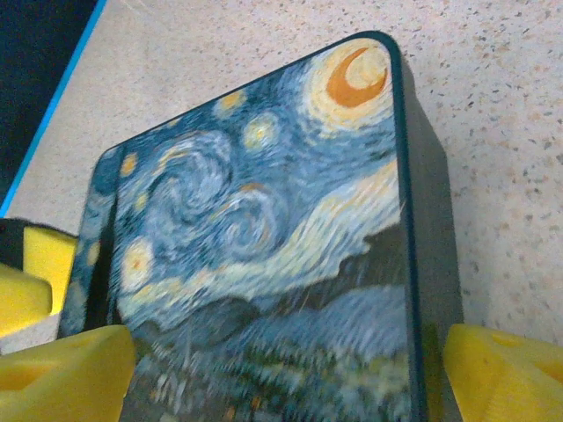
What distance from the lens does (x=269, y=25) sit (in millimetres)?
263

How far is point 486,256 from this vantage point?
0.446 feet

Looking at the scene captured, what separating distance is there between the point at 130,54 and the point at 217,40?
0.559 feet

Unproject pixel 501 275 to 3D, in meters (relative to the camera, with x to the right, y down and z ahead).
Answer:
(0.084, 0.023, 0.131)

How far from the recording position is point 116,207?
16.6 cm

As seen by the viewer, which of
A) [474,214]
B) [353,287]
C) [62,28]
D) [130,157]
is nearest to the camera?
[353,287]

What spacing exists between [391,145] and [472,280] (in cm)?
8.0

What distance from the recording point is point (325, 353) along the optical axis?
0.085 metres

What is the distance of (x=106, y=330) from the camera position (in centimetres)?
8.6

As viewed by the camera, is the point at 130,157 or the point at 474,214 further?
the point at 130,157

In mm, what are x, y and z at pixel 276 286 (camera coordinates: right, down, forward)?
(-2, 20, 99)

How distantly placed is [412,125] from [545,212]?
0.075 m

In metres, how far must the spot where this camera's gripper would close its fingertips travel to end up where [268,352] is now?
0.006

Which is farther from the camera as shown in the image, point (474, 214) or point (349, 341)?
point (474, 214)

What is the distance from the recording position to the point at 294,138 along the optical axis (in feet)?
0.360

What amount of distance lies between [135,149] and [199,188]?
0.060m

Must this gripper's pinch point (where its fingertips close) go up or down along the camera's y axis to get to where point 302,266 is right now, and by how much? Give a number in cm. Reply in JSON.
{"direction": "up", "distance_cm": 2.0}

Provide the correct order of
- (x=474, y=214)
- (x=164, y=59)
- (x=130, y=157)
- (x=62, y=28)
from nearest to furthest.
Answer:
(x=474, y=214), (x=130, y=157), (x=164, y=59), (x=62, y=28)

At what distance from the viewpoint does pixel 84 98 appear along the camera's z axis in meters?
0.463

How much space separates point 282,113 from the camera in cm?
11.6

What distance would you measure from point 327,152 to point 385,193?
0.075 ft

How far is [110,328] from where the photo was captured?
87 mm

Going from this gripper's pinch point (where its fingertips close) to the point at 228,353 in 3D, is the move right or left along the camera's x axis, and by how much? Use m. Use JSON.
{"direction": "left", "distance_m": 0.018}

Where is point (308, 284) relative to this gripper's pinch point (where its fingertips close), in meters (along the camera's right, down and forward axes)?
(0.005, -0.016, 0.000)

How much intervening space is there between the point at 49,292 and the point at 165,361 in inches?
2.39

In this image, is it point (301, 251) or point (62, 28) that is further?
point (62, 28)

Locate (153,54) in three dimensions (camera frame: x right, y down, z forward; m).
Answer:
(-0.140, -0.174, 0.371)
